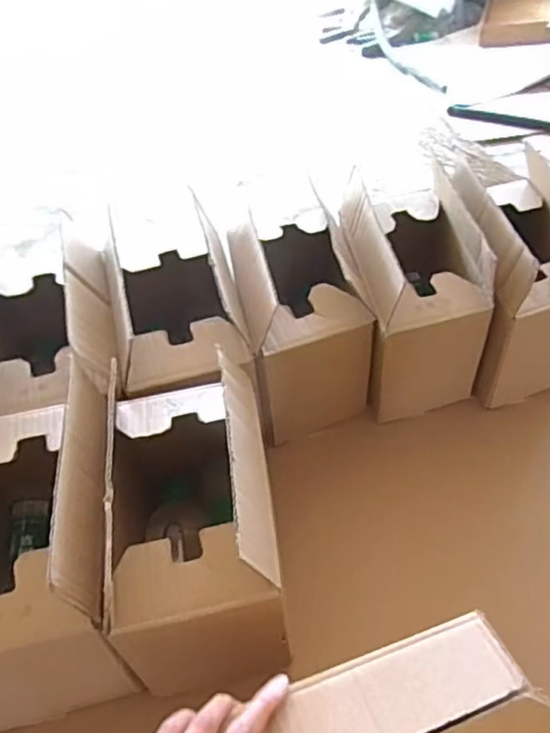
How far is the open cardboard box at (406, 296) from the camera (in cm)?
74.6
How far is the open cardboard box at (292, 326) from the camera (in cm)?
71.6
